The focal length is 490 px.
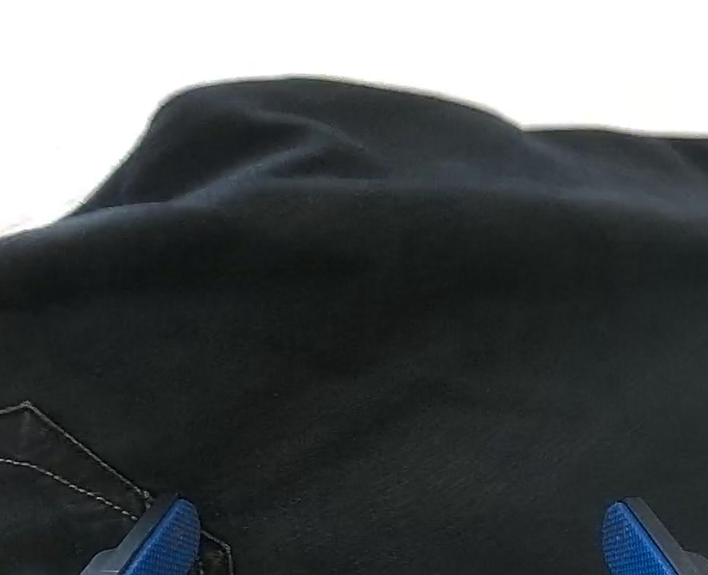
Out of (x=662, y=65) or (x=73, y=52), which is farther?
(x=662, y=65)

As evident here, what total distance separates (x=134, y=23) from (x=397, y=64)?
0.240 meters

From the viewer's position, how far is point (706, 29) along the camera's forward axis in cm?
82.5

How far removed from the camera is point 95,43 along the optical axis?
1.107 ft

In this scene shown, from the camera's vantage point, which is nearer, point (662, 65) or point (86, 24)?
point (86, 24)

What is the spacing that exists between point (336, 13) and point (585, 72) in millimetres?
259

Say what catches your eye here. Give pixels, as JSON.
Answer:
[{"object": "stitched back pocket", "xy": [16, 475]}]

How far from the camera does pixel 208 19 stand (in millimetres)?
376

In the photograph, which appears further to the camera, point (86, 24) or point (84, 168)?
point (86, 24)

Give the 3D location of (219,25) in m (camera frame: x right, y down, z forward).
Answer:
(-0.118, -0.227, 0.368)

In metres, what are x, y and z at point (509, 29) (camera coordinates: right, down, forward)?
(0.160, -0.292, 0.472)

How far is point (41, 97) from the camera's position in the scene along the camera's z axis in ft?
0.925

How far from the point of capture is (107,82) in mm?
296

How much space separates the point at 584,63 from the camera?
46.2 centimetres

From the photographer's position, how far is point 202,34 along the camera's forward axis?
13.94 inches

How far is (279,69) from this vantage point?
1.061 ft

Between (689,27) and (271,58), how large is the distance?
1.064 metres

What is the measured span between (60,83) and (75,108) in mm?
52
